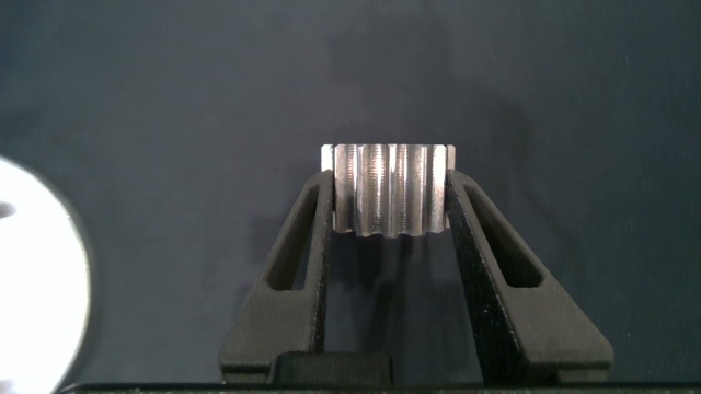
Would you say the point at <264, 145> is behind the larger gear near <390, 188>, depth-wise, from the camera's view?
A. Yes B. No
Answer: A
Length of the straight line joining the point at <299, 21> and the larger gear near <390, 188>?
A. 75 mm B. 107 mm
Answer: B
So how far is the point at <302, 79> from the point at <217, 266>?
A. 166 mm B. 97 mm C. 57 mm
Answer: B
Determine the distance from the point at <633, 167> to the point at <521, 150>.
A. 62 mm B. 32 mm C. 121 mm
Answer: A
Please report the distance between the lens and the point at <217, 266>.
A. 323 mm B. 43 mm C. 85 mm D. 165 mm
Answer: D
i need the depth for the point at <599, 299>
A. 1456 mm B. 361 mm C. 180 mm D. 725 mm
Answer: C
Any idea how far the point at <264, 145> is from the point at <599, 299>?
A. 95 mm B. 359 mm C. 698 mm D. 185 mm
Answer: D
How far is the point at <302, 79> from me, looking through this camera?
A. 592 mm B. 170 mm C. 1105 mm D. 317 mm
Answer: B
